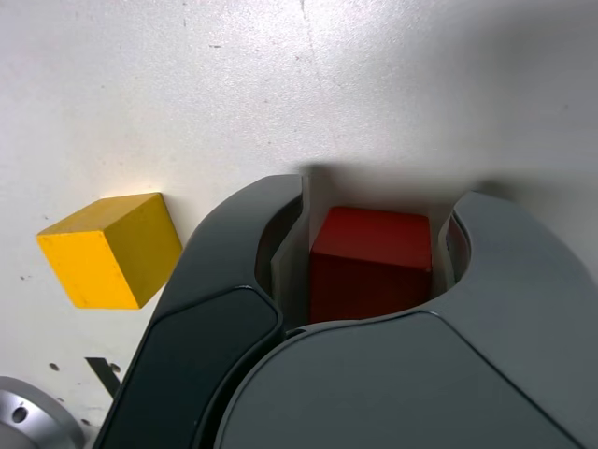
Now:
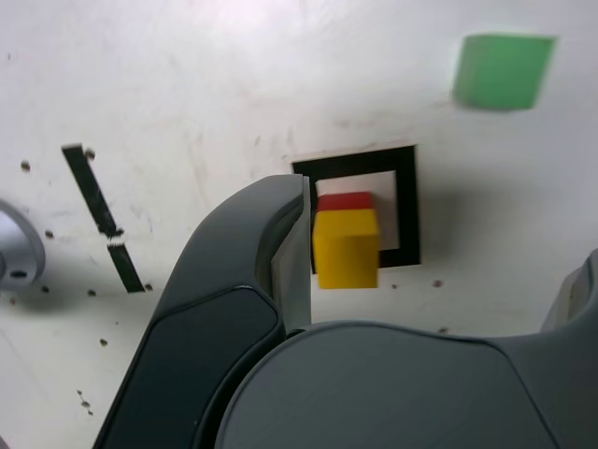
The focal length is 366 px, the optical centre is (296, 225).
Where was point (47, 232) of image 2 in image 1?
[83, 419]
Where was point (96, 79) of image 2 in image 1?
hidden
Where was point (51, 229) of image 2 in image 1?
[87, 418]
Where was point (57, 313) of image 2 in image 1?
out of view
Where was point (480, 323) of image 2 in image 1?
out of view
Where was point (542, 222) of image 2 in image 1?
out of view
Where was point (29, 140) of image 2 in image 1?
[53, 347]
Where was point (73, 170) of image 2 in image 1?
[98, 375]
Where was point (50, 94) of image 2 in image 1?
[67, 312]
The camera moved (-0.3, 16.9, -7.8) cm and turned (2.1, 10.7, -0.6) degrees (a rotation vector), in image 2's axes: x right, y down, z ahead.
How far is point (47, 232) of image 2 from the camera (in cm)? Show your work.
Match in image 1: (83, 419)
Lens distortion: small
Corrected for the turn = (83, 419) rotated by (-2.1, -10.7, 0.6) degrees = (-30, 464)
Parallax in y = 464 - 232 = 232 px
Pixels from centre = 464 - 225 = 239 px
Depth = (focal length * move down - pixels from centre * move ahead) / parallax = (366 * 16.9 - 239 * (-7.8)) / 232 = (6185.4 - (-1864.2)) / 232 = 8049.6 / 232 = 34.7 cm
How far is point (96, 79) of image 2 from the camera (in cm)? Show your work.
Match in image 1: hidden, so can't triangulate
Depth by eye: about 27.8 cm
